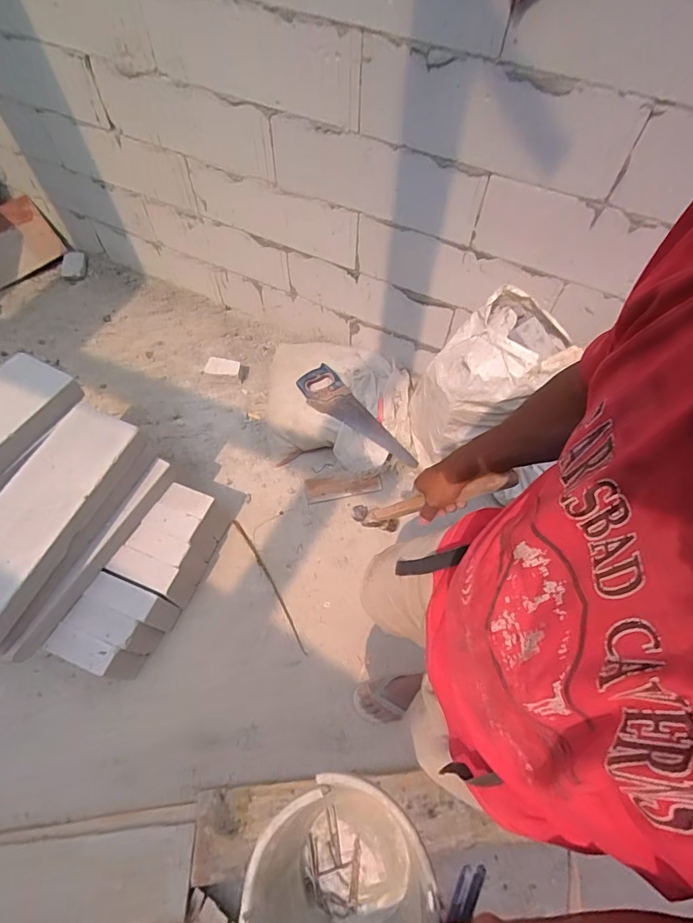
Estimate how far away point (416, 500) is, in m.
0.75
